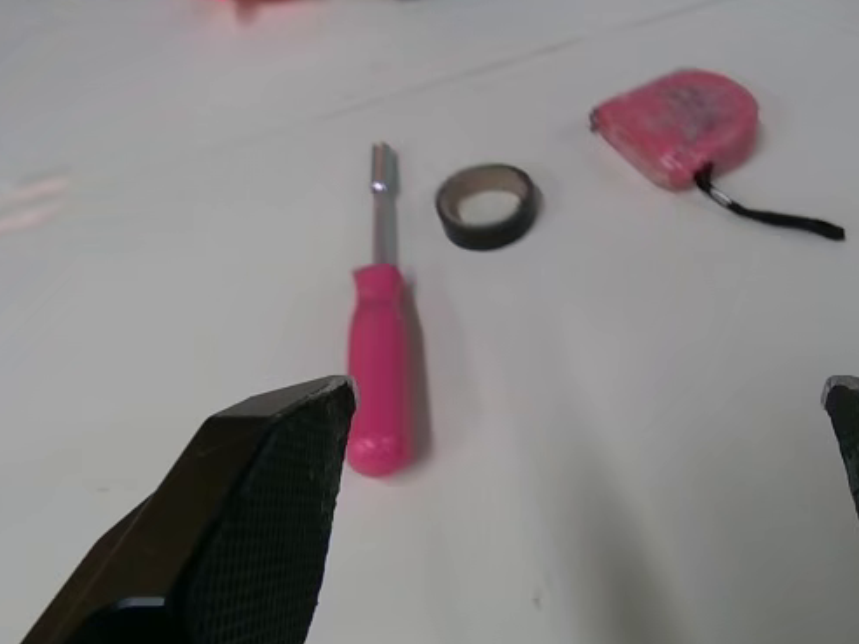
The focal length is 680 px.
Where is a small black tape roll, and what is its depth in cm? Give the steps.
Pixel: (491, 177)
Edge pixels: (440, 219), (537, 194)
Apparent size = sqrt((537 - 440)^2 + (219 - 194)^2) = 100 px
Actual size: about 4.2 cm
Depth = focal length * actual size / apparent size = 680 * 4.2 / 100 = 28.6 cm
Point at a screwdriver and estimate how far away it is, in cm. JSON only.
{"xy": [379, 451], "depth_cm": 21.3}
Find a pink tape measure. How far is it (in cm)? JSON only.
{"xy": [687, 128], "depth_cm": 28.6}
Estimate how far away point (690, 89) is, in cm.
30.0
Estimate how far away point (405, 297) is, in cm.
27.3
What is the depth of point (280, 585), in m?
0.073
